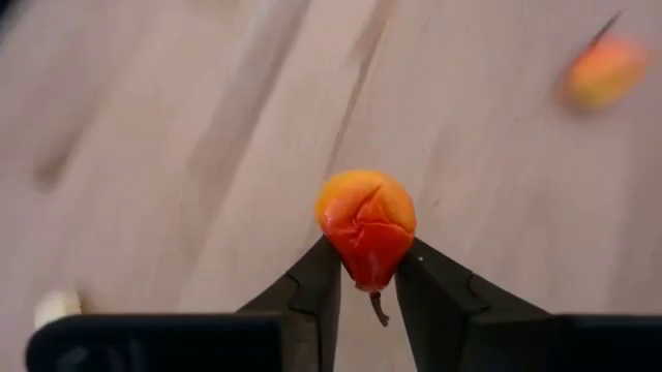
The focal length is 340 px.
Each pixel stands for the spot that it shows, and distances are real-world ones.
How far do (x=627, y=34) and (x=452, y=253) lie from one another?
16.1cm

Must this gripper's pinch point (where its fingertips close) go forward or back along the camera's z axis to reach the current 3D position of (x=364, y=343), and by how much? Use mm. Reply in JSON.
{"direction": "forward", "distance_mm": 44}

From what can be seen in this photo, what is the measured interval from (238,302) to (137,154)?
4.01 inches

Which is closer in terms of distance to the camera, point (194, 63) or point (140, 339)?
point (140, 339)

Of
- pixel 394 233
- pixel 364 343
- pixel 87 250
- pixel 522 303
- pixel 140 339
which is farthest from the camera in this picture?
pixel 87 250

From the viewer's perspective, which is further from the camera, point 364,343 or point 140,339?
point 364,343

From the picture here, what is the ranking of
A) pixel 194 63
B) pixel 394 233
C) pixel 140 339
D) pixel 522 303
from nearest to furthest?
pixel 140 339
pixel 522 303
pixel 394 233
pixel 194 63

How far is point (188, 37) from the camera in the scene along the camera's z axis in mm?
207

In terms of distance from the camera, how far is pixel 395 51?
193 millimetres

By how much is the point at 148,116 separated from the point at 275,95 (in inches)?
2.97

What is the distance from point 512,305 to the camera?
0.060 m

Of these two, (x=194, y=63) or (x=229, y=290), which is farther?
(x=194, y=63)

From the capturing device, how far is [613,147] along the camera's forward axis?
0.555ft

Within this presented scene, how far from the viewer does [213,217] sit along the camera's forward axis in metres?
0.175

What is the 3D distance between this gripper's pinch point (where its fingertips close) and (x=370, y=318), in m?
0.063

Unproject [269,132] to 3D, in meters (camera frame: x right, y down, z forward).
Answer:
(-0.035, -0.031, 0.185)

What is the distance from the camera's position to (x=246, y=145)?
0.184 metres

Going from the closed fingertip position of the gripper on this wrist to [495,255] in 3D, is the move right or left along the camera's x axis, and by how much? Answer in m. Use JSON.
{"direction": "right", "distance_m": 0.068}

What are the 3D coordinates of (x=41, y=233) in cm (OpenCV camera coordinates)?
(-15.7, 2.4, 17.9)

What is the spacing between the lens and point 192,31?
0.208 metres

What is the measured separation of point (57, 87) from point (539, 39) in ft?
0.945

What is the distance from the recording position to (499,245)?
0.161m

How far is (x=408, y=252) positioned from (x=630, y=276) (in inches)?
5.32

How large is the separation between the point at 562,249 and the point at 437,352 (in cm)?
12.4

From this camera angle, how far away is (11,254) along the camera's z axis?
0.177 m

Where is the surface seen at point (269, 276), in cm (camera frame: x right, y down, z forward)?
(-3.1, 4.3, 16.4)

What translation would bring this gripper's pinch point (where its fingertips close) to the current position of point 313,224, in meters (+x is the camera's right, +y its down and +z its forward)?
(-0.020, -0.001, 0.061)
